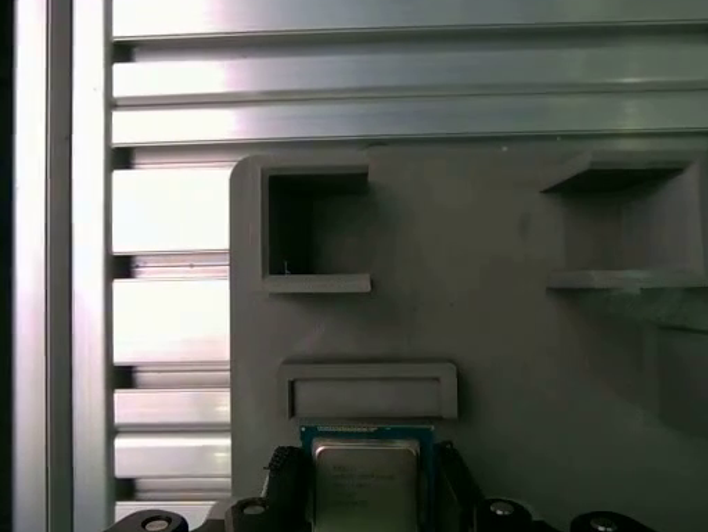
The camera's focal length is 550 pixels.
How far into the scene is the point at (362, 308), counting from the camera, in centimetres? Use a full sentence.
The point at (362, 308) has a depth from the camera of 18.9 cm.
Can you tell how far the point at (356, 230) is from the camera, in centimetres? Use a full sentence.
Seen from the camera, the point at (356, 230) lies at a depth of 19.0 cm.
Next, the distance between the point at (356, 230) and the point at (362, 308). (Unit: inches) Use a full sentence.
The actual distance between the point at (356, 230) and the point at (362, 308) is close to 1.1 in.
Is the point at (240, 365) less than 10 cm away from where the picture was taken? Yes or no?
no
